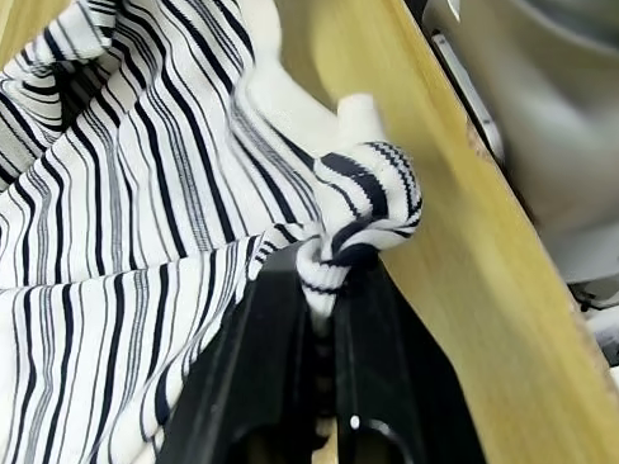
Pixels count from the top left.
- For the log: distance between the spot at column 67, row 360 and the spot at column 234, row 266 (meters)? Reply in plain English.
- The distance from the spot at column 67, row 360 to the spot at column 234, row 266 is 0.066 meters.
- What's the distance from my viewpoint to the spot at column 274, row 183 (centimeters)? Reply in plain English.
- The spot at column 274, row 183 has a depth from the camera of 13.4 centimeters.
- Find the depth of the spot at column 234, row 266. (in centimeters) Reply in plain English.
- The distance between the lens and the spot at column 234, row 266 is 12.5 centimeters.
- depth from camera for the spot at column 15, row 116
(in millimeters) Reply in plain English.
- Looking through the camera, the spot at column 15, row 116 is about 192 millimeters away.
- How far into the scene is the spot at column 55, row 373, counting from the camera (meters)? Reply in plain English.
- The camera is separated from the spot at column 55, row 373 by 0.135 meters.
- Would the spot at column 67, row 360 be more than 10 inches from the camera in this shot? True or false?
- False.
